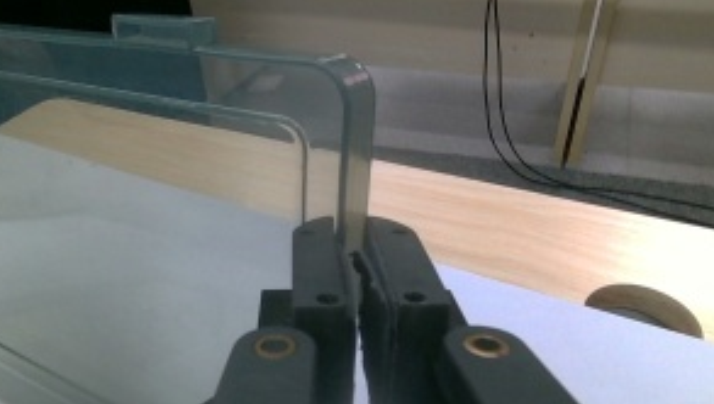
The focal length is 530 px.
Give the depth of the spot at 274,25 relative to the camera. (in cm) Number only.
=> 149.3
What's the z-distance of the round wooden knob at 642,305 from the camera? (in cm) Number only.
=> 27.5
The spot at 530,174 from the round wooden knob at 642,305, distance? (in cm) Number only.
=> 125.4
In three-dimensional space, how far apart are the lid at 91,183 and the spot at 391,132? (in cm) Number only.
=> 148.2
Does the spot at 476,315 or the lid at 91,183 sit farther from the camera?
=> spot at 476,315
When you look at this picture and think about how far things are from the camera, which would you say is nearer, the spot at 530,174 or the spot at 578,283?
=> spot at 578,283
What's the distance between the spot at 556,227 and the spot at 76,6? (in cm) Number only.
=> 97.1
